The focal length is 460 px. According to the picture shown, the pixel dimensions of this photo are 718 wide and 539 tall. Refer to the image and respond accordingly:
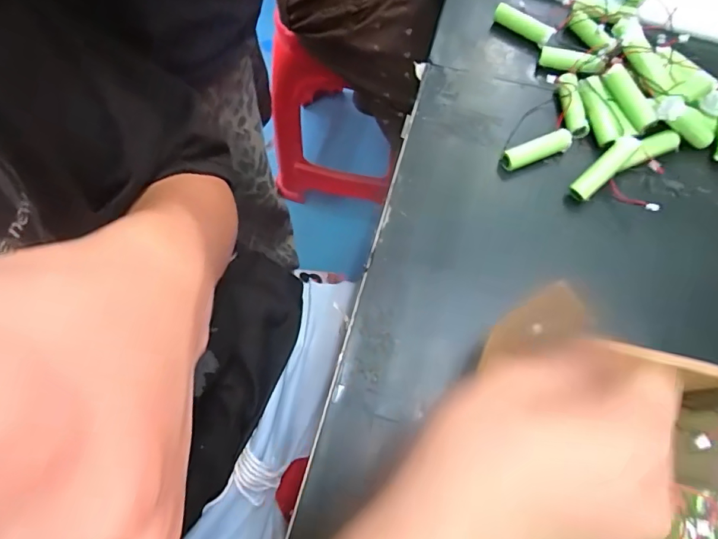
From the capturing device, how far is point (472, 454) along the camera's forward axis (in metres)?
0.156

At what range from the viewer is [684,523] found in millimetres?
200

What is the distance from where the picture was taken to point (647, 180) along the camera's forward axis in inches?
12.78

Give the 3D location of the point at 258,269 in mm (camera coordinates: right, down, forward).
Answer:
(-99, 0, 453)

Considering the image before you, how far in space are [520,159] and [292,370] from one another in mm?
274

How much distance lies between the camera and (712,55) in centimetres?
38.8

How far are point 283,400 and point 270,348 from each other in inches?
2.54

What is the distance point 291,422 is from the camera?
1.407 feet

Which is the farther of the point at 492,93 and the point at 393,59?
the point at 393,59

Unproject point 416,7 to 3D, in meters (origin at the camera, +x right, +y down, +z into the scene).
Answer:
(0.084, -0.383, 0.671)

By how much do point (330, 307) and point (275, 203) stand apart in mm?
156

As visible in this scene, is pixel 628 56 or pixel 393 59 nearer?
pixel 628 56

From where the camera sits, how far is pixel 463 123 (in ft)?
1.147

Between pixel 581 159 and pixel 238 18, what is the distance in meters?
0.276

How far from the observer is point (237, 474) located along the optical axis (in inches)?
14.78

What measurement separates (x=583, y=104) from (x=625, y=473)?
0.279m

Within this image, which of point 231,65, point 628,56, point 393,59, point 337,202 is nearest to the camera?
point 628,56

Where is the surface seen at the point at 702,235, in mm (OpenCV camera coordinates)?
(243, -24, 324)

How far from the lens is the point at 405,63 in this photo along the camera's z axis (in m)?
0.666

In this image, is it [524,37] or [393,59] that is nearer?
[524,37]

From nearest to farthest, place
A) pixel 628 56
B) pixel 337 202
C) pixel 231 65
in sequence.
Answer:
pixel 628 56
pixel 231 65
pixel 337 202

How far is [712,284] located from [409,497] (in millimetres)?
302

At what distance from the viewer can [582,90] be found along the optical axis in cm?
33.7
